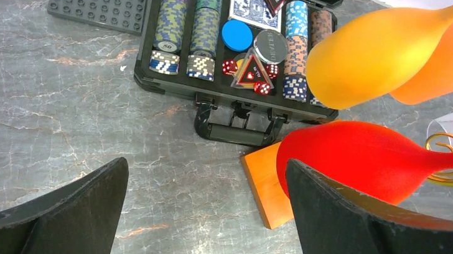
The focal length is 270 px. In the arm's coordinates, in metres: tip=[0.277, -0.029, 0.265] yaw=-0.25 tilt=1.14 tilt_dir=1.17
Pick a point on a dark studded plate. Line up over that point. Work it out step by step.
Dark studded plate: pixel (99, 2)
Spot straight below the gripper: (155, 182)
Offset right in the image ~ -0.095 m
Offset up in the image ~ 0.259 m
Image right, in the arm's axes = (cos(yaw), sin(yaw)) = (cos(-0.25), sin(-0.25)) = (0.969, -0.247)
Image up, in the arm's axes = (-sin(yaw), cos(yaw)) = (0.247, 0.969)
Move = offset right * image right + offset up * image up = -0.095 * (0.969, -0.247) + 0.259 * (0.247, 0.969) = (-0.028, 0.274) m
Target = tip + move = (0.277, -0.029) + (-0.028, 0.274) = (0.249, 0.245) m
Distance to move = sqrt((-0.028)**2 + 0.274**2) = 0.275 m
Already lined up (within 0.02 m)? 0.275 >= 0.02, so no
